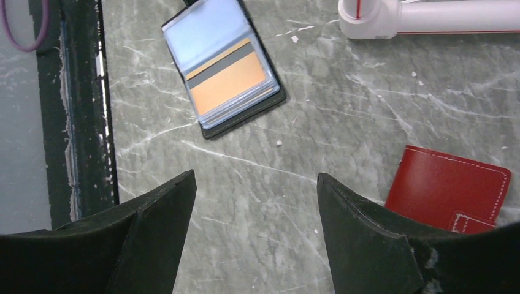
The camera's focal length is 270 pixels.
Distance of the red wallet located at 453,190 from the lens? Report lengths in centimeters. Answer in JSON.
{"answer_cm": 21.1}
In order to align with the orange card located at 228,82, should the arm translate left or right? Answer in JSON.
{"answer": "left"}
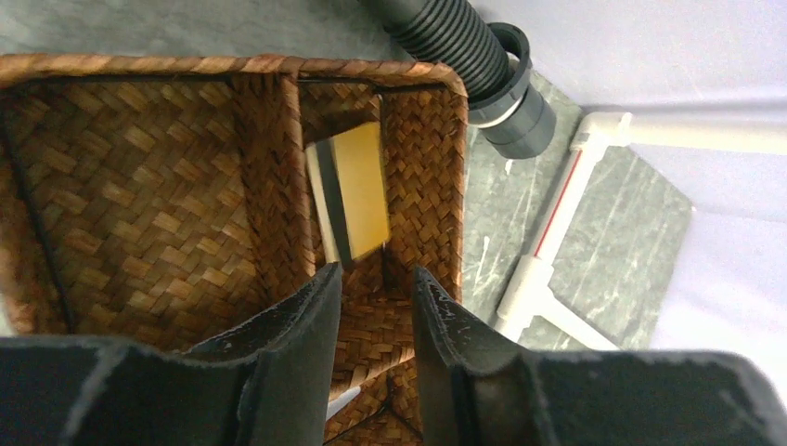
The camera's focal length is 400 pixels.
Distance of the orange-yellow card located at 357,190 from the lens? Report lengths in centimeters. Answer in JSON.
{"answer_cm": 25.6}
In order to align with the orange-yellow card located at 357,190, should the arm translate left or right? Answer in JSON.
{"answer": "left"}
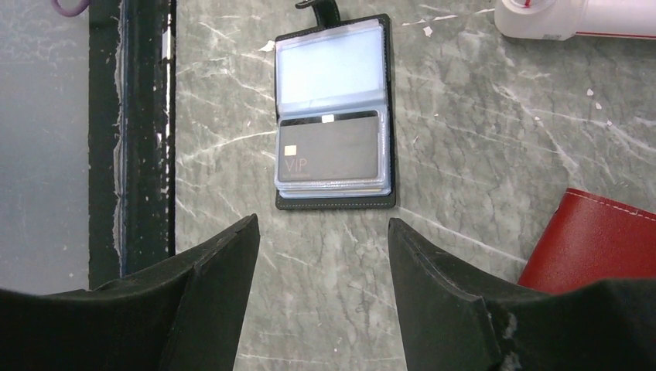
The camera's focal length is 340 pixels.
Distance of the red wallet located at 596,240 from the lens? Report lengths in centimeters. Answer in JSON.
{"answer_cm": 20.3}
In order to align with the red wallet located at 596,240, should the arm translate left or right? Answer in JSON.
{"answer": "right"}
